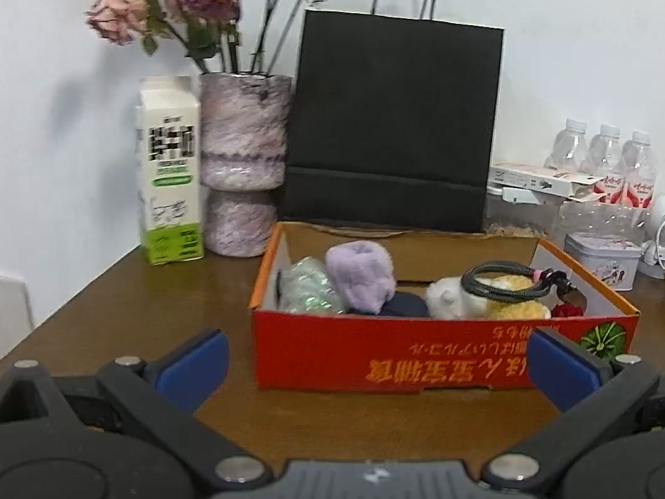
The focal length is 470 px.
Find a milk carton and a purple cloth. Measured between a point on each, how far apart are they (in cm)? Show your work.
Milk carton: pixel (168, 104), depth: about 51.7 cm
Purple cloth: pixel (361, 269), depth: about 40.1 cm
Difference in the image plane: about 29.9 cm
Depth difference = 51.7 - 40.1 = 11.6 cm
Distance = sqrt(difference in the image plane^2 + depth difference^2) = sqrt(29.9^2 + 11.6^2) = 32.1 cm
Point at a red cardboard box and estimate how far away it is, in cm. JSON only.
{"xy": [302, 352], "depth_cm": 33.3}
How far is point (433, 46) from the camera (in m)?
0.545
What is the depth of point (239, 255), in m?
0.607
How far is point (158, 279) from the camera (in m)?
0.510
